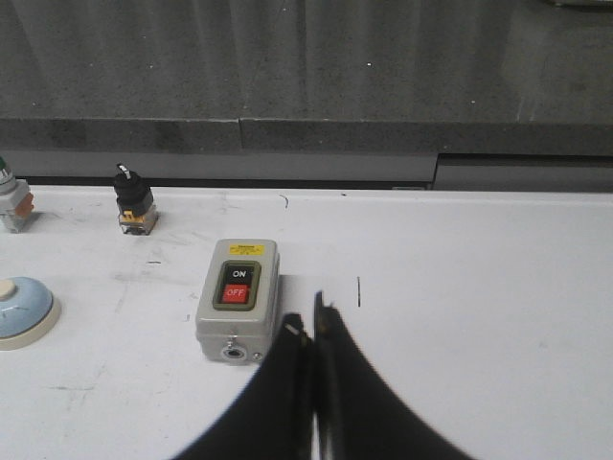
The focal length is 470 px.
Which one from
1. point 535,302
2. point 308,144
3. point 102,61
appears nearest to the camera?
point 535,302

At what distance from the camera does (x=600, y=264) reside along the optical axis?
18.22 inches

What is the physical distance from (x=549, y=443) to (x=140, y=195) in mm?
415

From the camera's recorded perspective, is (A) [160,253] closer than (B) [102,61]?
Yes

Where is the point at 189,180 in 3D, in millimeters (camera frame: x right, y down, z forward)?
(-141, -47, 584)

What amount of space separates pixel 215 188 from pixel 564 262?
1.272 ft

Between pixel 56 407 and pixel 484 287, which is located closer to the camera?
pixel 56 407

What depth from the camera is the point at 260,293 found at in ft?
1.22

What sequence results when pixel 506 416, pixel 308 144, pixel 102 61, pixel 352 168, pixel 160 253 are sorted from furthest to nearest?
pixel 102 61 > pixel 352 168 > pixel 308 144 > pixel 160 253 > pixel 506 416

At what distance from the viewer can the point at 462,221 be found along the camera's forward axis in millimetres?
517

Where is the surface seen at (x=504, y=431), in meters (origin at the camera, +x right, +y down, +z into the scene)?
(0.142, 0.150, 0.336)

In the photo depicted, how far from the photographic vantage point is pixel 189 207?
0.55m

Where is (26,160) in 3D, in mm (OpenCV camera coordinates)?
(-335, -71, 575)

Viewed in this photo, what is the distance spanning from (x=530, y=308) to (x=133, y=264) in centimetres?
37.8

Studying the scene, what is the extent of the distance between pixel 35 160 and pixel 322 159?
0.35m

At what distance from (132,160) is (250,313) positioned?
301mm

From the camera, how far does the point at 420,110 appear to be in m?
0.52

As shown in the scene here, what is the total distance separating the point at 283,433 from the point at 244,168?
515 mm

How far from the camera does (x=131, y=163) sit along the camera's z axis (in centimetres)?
57.1

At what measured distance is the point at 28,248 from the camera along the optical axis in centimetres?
49.8

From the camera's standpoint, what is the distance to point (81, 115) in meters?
0.53

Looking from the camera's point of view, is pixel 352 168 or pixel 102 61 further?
pixel 102 61

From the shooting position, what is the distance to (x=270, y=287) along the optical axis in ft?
1.25
